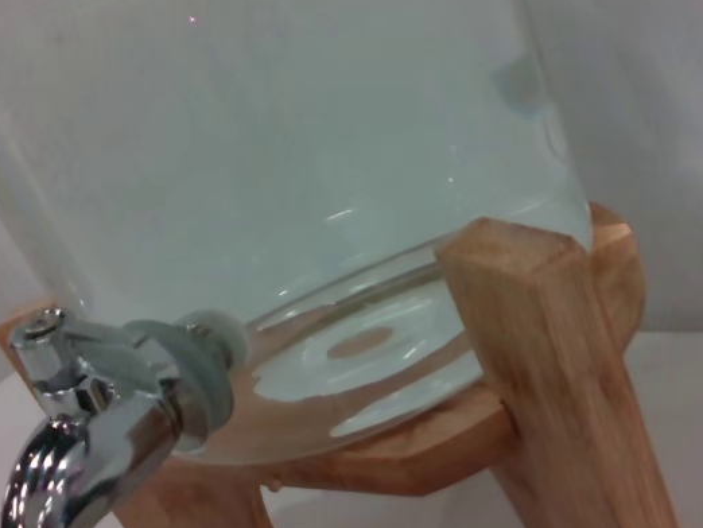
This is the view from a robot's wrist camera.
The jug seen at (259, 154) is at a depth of 0.203 meters.
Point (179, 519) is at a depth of 0.285 meters.
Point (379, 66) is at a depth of 0.201 meters.
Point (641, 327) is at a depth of 0.392 meters.
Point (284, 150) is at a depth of 0.204 meters.
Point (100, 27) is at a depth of 0.183 meters.
